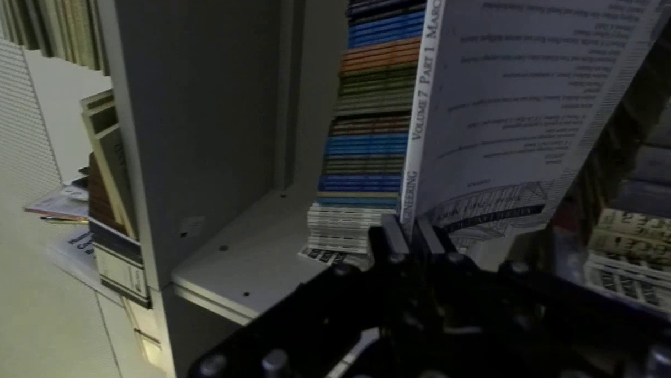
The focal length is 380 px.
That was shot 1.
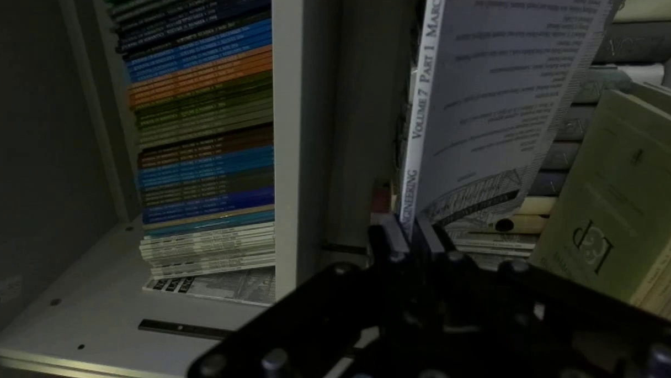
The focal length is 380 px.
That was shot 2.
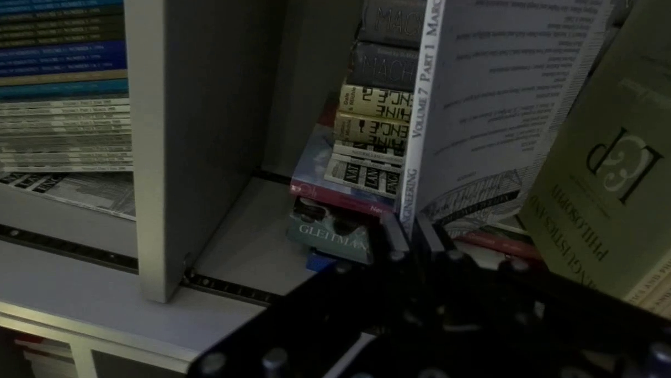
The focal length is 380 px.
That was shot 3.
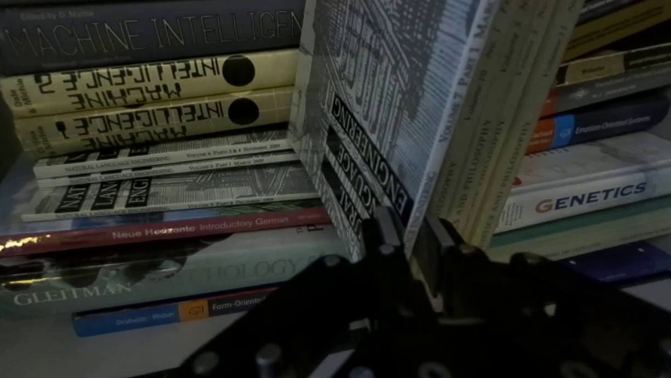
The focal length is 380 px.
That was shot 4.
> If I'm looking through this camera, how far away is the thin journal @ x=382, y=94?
0.16m
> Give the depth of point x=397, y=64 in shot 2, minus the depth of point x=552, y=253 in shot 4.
0.18m
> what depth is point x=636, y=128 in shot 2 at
0.36m
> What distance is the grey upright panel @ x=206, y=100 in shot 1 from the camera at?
0.52m
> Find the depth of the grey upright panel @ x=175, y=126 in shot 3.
0.26m
